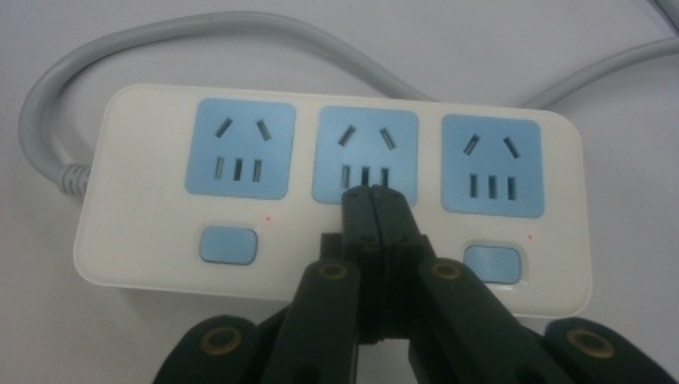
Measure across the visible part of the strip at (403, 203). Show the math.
Physical size ≈ 16.4 cm
Edge pixels: (89, 183), (586, 216)
Size in pixels = sqrt((586 - 89)^2 + (216 - 183)^2) = 498 px
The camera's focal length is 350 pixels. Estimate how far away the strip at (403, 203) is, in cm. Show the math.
Depth = focal length * physical size / size in pixels = 350 * 16.4 / 498 = 11.5 cm
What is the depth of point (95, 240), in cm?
11.1
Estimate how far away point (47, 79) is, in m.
0.147
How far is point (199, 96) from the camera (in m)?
0.121
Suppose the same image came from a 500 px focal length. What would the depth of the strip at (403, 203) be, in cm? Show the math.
Depth = focal length * physical size / size in pixels = 500 * 16.4 / 498 = 16.5 cm
